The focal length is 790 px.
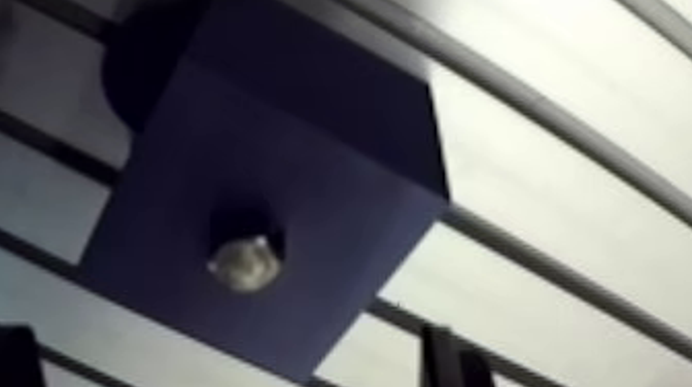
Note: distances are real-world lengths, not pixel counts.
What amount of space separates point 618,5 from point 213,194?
140 millimetres

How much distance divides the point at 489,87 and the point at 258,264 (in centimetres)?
10.9

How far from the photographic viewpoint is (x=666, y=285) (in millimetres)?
293

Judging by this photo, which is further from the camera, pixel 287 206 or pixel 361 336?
pixel 361 336

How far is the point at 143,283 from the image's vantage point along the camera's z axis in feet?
0.682

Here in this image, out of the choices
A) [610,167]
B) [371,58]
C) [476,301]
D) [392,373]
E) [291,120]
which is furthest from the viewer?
[392,373]

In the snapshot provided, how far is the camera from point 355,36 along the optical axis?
0.803 feet

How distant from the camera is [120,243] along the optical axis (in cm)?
20.1

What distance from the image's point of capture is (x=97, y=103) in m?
0.258

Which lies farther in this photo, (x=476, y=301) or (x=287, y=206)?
(x=476, y=301)

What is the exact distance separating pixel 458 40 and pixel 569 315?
0.124m

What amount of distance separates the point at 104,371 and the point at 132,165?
0.167 metres

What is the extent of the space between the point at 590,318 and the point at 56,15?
22.9cm

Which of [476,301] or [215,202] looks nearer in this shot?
[215,202]

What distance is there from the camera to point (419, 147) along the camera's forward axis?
0.684 ft

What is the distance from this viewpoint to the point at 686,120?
256 mm

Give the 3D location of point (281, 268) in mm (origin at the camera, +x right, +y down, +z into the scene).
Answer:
(-17, 20, 205)

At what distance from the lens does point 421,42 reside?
252 millimetres

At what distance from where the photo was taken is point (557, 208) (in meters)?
0.276

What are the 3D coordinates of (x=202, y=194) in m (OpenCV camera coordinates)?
(-0.035, 0.000, 0.194)

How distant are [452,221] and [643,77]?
0.286ft

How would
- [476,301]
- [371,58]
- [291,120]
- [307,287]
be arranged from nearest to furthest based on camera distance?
[291,120], [307,287], [371,58], [476,301]

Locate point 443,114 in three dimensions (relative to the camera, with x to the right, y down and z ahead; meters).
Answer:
(0.032, -0.026, 0.258)
